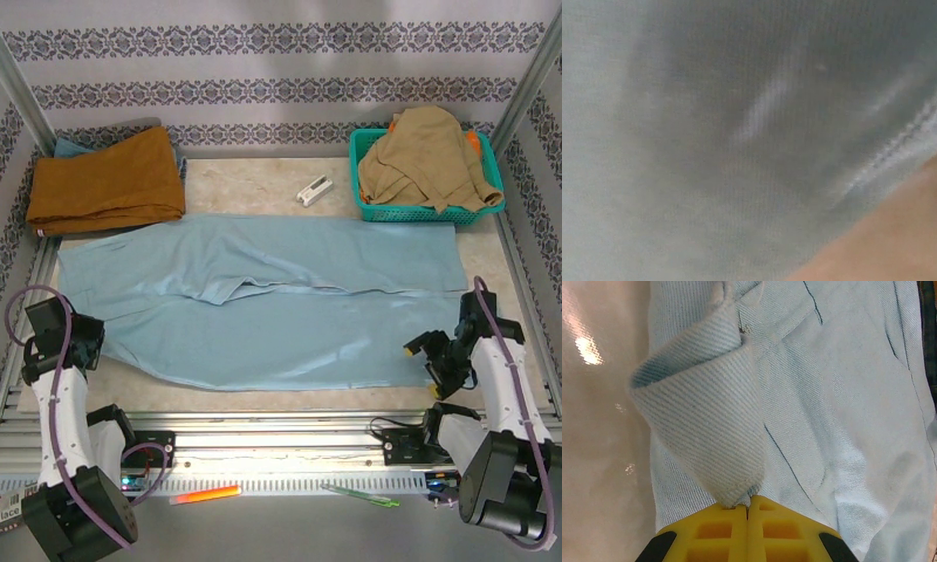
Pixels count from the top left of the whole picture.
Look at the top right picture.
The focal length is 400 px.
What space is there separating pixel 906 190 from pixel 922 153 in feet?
0.041

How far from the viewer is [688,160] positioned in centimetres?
12.1

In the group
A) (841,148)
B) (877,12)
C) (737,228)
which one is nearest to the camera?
(877,12)

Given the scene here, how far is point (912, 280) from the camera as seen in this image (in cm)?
12.5

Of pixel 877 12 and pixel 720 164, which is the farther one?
pixel 720 164

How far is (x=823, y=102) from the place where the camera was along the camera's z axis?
0.100m

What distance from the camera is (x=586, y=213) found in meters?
0.148

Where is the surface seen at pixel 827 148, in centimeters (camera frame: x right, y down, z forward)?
(2.1, 0.2, 10.7)

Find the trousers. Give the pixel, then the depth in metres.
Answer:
(681, 63), 0.104 metres

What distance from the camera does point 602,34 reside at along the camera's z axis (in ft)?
0.346

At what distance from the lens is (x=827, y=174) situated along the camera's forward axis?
0.111 metres

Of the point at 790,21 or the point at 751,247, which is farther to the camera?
the point at 751,247

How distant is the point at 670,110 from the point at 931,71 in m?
0.067

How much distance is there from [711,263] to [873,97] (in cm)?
8.5

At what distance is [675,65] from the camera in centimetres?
10.5

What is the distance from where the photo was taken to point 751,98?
105 mm

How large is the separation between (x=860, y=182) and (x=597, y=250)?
10.8 cm

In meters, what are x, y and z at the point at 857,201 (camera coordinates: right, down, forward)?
(0.031, 0.017, 0.114)
